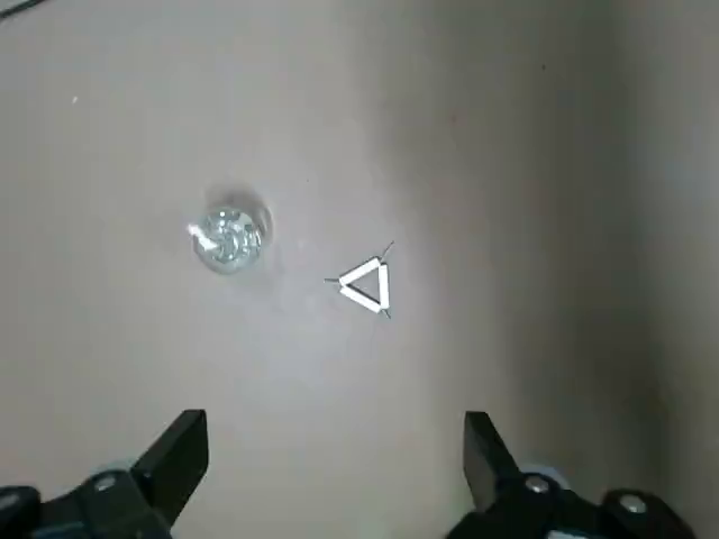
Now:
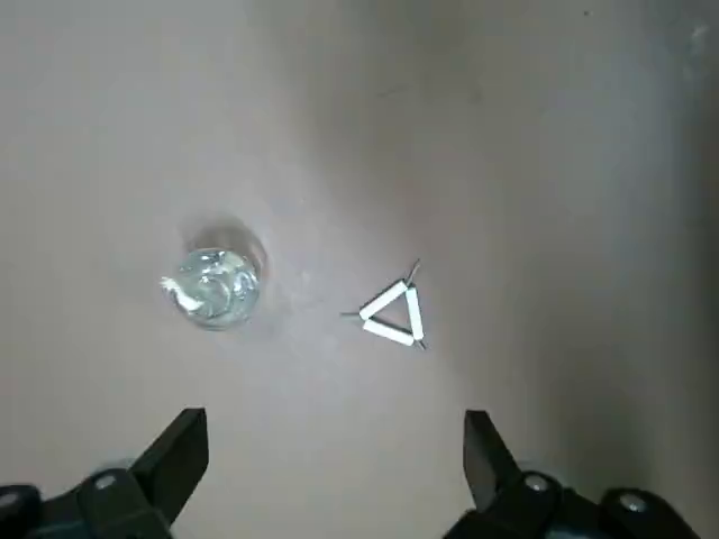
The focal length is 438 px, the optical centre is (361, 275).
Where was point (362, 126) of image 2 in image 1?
[360, 129]
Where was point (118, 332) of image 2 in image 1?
[143, 268]
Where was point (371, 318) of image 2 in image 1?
[347, 285]
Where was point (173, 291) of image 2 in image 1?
[195, 235]
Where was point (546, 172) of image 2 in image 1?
[502, 185]
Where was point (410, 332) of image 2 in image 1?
[378, 302]
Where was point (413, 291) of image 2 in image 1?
[385, 268]
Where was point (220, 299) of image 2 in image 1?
[231, 245]
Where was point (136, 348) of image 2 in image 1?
[155, 283]
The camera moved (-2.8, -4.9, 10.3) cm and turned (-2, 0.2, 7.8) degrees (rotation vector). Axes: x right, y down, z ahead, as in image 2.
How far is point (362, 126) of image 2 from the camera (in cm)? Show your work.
In image 1: (360, 129)
Lens distortion: small
Without the rotation = (360, 129) rotated by (2, -0.2, -7.8) degrees = (337, 113)
Shift in x = 337 - 362 = -25 px
Pixels from centre = 337 - 361 = -24 px
Depth = (focal length * move right - pixels from centre * move ahead) / shift = (438 * (-2.8) - (-24) * 10.3) / (-25) = (-1226.4 - (-247.2)) / (-25) = -979.2 / (-25) = 39.2 cm
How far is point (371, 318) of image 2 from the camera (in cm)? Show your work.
In image 1: (347, 285)
Lens distortion: small
Without the rotation = (347, 285) rotated by (2, -0.2, -7.8) degrees = (346, 272)
Shift in y = 272 - 318 = -46 px
Pixels from centre = 272 - 275 = -3 px
Depth = (focal length * move down - pixels from centre * move ahead) / shift = (438 * (-4.9) - (-3) * 10.3) / (-46) = (-2146.2 - (-30.9)) / (-46) = -2115.3 / (-46) = 46.0 cm
